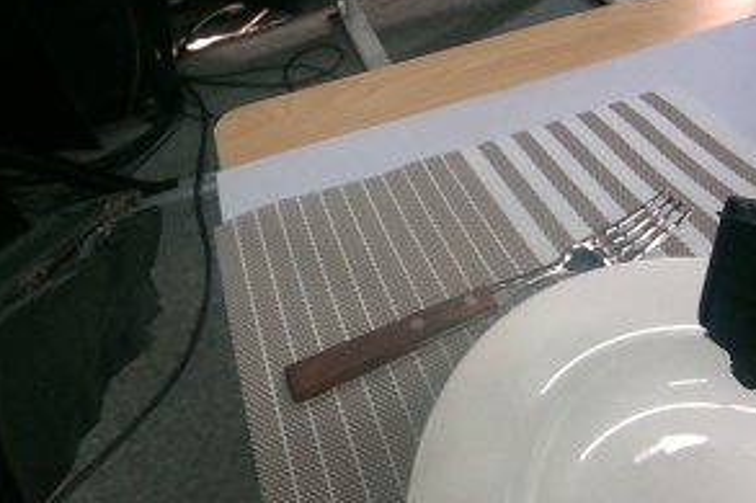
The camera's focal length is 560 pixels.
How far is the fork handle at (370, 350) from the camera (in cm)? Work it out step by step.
Actual size ~ 9.8 cm
Opposite edges: (288, 386), (494, 298)
Apparent size = sqrt((494 - 288)**2 + (386 - 298)**2) = 224 px
Distance from the camera = focal length * actual size / apparent size = 560 * 9.8 / 224 = 24.5 cm
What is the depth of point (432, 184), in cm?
31.7
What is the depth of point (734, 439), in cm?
19.8
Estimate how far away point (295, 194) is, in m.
0.324
